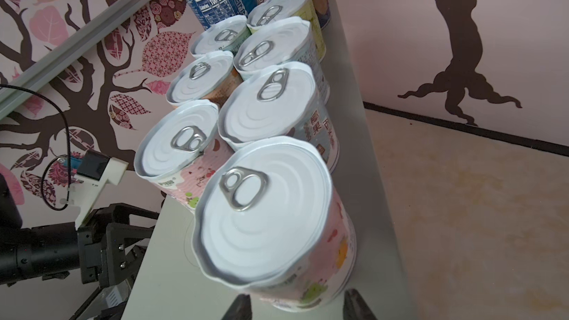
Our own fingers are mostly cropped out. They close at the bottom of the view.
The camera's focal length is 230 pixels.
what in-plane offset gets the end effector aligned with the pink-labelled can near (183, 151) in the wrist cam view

Approximately 3 in to the left and 1 in up.

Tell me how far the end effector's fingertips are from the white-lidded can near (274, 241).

approx 1 in

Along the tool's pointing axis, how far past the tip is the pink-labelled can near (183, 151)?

Around 4 in forward.

